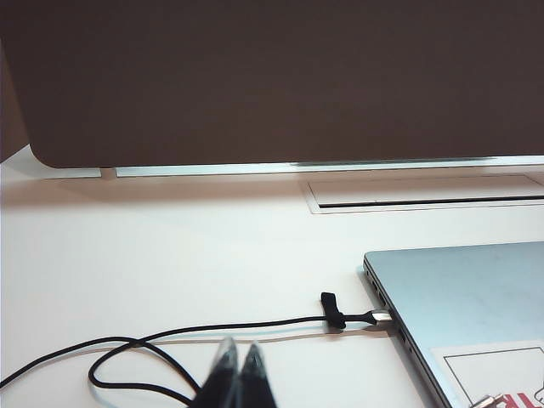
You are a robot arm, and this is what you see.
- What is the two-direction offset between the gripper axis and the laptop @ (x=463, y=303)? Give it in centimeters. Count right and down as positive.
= [+16, +15]
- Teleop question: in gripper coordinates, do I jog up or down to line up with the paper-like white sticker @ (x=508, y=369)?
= down
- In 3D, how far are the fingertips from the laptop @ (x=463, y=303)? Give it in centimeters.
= 29
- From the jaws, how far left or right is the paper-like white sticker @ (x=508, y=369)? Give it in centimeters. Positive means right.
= +17
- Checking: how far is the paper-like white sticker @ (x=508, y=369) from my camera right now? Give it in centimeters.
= 27
